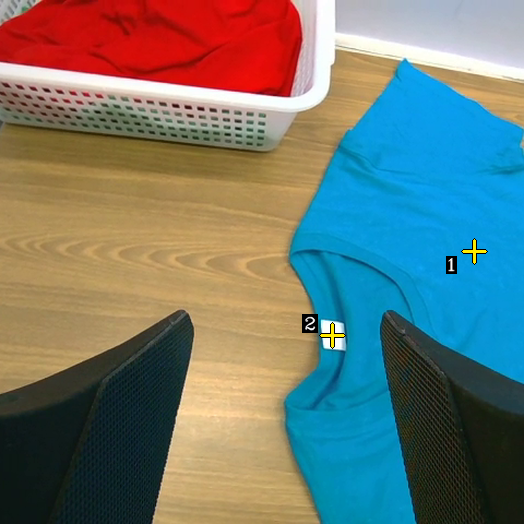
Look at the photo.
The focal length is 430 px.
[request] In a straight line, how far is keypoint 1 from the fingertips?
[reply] 33.2 cm
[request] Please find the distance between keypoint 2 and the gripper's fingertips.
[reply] 22.4 cm
